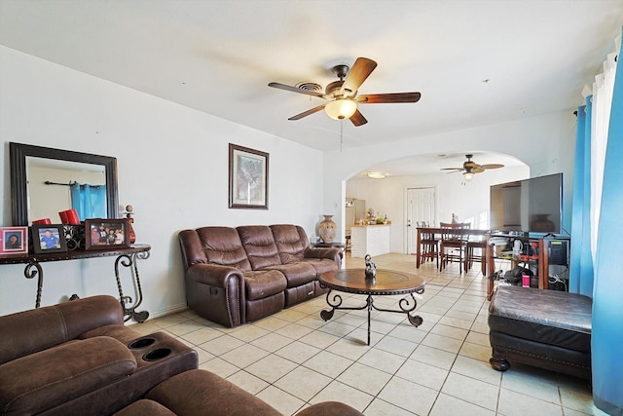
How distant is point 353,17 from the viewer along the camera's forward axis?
1.87m

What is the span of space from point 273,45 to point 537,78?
97.7 inches

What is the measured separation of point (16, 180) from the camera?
2.29 meters

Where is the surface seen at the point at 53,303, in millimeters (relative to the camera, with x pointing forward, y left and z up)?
(2475, 2239, -826)

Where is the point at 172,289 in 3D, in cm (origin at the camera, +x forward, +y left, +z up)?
(334, 162, -96)

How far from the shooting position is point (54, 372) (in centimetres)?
105

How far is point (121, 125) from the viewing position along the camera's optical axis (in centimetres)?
293

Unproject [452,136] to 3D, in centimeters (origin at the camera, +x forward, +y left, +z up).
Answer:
(439, -216, 109)

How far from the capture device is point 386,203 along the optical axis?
29.7 ft

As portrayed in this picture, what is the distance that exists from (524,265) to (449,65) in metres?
2.86

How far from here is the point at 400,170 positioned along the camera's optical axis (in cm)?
760

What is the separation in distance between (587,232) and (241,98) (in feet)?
11.9

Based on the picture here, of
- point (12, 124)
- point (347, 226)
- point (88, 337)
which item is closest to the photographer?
point (88, 337)

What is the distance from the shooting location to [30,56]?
237 cm

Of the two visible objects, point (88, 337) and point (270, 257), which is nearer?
point (88, 337)

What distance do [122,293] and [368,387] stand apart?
2.43 meters

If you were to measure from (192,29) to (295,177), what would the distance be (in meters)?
3.28

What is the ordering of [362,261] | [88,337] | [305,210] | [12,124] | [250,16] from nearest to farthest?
[88,337]
[250,16]
[12,124]
[305,210]
[362,261]

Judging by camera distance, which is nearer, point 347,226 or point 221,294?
point 221,294

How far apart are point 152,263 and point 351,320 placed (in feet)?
7.51

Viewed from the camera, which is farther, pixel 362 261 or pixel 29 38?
pixel 362 261

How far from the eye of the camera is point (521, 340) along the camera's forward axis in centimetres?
201

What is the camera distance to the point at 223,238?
3660mm
